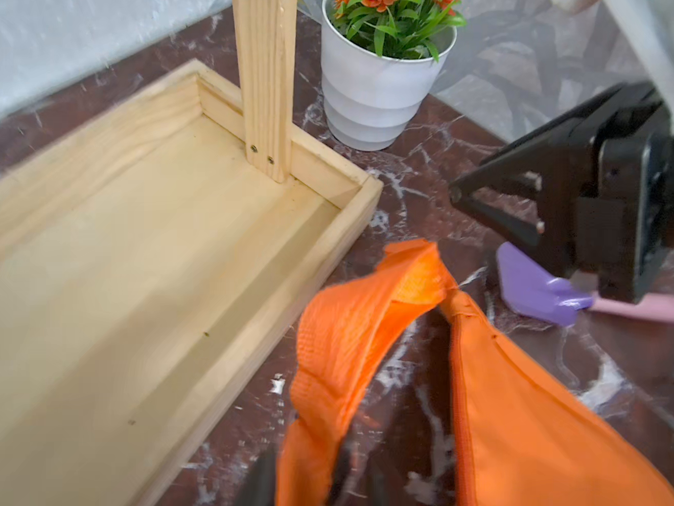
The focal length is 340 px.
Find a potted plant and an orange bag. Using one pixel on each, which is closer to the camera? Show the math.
Potted plant: at (390, 23), depth ≈ 27.8 cm
Orange bag: at (530, 492), depth ≈ 22.9 cm
Compare the depths: 22.9 < 27.8
Closer: orange bag
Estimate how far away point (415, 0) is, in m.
0.263
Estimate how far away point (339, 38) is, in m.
0.302
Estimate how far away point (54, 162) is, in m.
0.282
